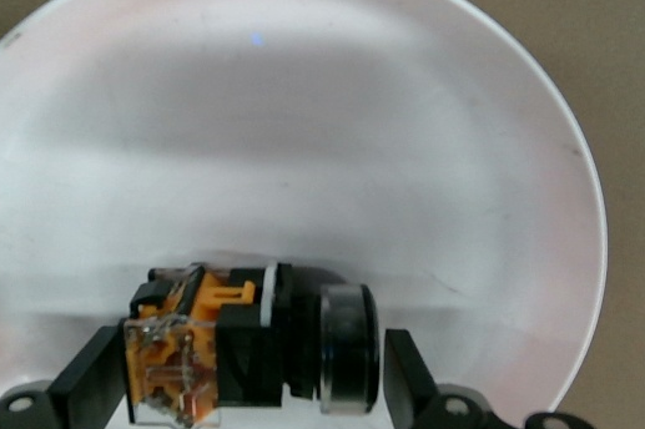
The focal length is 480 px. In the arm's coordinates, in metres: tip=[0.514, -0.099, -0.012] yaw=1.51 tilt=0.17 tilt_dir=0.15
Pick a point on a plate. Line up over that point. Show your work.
Plate: pixel (226, 104)
Where the gripper would land: (259, 344)
Error right in the image ≈ -0.006 m
Error up in the image ≈ 0.084 m
Image right, in the arm's axes = (cos(yaw), sin(yaw)) = (cos(1.51), sin(1.51)) = (0.061, 0.998)
Image up, in the arm's axes = (-sin(yaw), cos(yaw)) = (-0.998, 0.061)
Move = error right × image right + error up × image up = -0.006 × (0.061, 0.998) + 0.084 × (-0.998, 0.061) = (-0.084, -0.001) m
Target = tip + move = (0.514, -0.099) + (-0.084, -0.001) = (0.430, -0.100) m
Distance to move = √((-0.084)² + (-0.001)²) = 0.084 m
Lined up before the move (within 0.02 m)? 0.084 ≥ 0.02, so no
